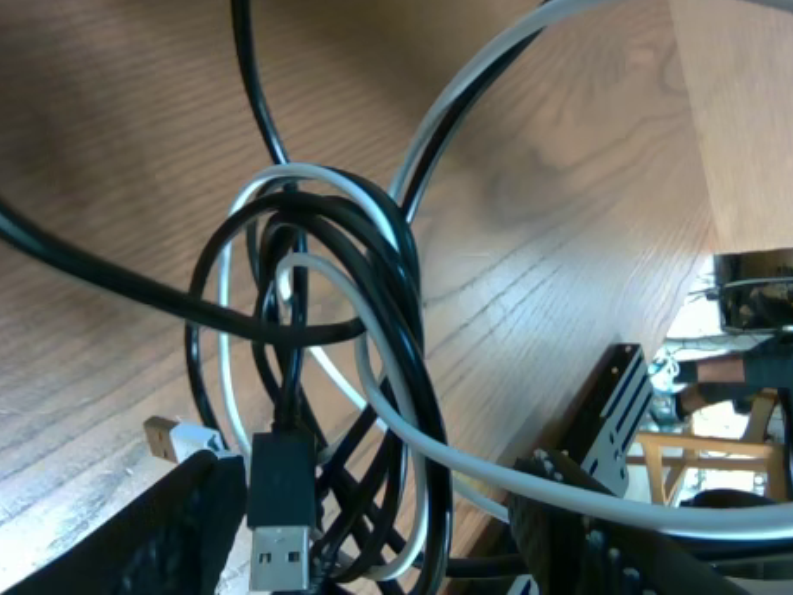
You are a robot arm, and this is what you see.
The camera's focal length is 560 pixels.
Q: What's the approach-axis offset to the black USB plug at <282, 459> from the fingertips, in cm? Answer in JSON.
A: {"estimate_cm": 1.4}
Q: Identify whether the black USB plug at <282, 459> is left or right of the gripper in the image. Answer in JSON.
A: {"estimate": "left"}
